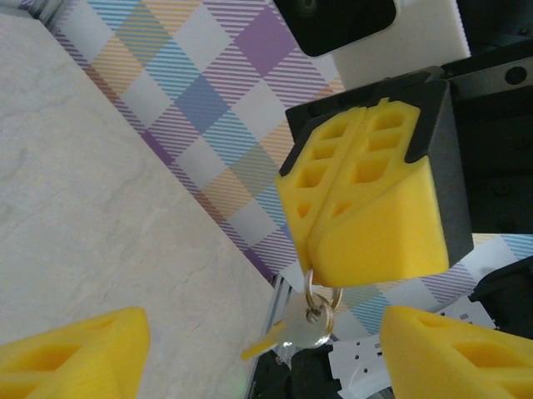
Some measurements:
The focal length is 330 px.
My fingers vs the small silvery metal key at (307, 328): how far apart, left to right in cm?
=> right 1.1 centimeters
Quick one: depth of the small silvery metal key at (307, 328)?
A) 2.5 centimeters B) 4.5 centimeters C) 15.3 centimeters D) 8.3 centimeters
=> D) 8.3 centimeters
